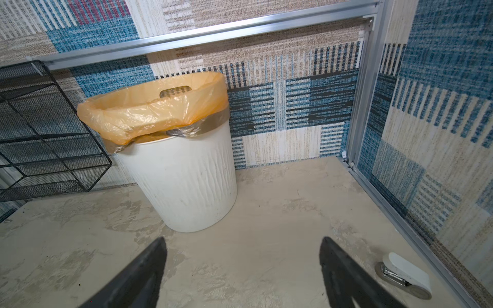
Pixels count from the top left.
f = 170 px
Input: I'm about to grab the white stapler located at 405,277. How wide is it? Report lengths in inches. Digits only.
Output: 1.7
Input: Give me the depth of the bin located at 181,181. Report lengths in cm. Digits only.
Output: 33.2
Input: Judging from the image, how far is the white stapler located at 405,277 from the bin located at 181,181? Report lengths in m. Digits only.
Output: 0.394
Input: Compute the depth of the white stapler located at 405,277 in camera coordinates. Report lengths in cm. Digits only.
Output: 26.6
